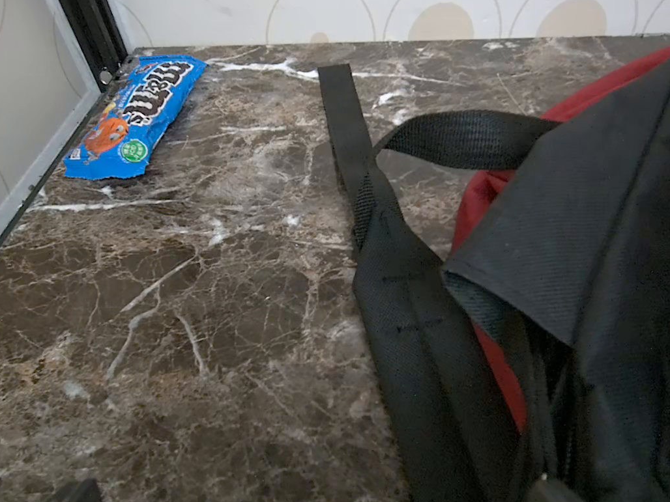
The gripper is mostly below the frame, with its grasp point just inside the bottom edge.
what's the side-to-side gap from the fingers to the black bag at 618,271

9.8 cm to the right

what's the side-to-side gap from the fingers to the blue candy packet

12.5 cm to the left

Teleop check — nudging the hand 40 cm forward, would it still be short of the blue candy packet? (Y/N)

N

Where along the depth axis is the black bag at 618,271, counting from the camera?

approximately 14.0 cm

